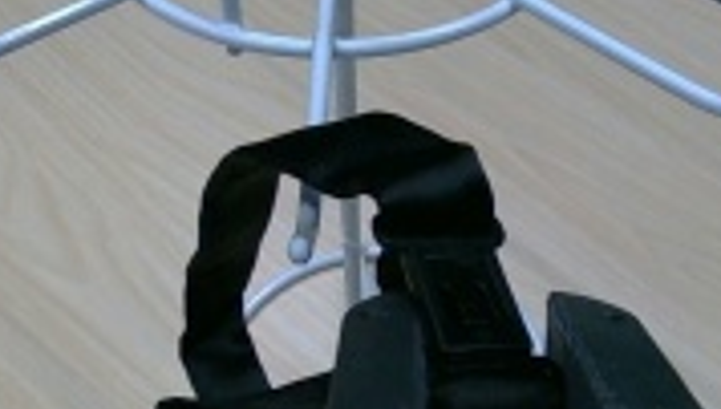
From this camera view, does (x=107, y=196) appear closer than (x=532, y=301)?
No

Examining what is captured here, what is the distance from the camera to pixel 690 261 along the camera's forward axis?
0.383m

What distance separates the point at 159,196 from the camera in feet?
1.354

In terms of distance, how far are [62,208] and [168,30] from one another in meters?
0.128

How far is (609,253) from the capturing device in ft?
1.268

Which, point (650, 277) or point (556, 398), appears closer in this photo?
point (556, 398)

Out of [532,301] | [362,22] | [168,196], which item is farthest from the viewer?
[362,22]

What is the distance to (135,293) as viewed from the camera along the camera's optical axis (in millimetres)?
377

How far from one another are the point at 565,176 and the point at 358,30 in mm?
145

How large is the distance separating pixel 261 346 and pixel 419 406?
0.286 m

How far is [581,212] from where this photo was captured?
1.318 feet

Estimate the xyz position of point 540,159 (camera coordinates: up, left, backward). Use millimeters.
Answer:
(21, -87, -423)

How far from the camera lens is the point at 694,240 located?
390mm

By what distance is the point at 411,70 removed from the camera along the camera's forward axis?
465 millimetres

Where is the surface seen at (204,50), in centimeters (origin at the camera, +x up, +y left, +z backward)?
(7.9, 8.0, -47.8)

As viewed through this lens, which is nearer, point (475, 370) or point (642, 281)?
point (475, 370)

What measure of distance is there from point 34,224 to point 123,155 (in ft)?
0.175

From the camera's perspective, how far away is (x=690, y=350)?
354 millimetres

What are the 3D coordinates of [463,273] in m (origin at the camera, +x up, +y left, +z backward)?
(-0.009, -0.014, -0.114)

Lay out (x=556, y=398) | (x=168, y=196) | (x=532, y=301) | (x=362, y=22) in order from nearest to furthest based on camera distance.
1. (x=556, y=398)
2. (x=532, y=301)
3. (x=168, y=196)
4. (x=362, y=22)

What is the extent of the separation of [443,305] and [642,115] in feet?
1.200

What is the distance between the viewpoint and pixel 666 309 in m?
0.367

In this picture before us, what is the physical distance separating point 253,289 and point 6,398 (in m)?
0.106
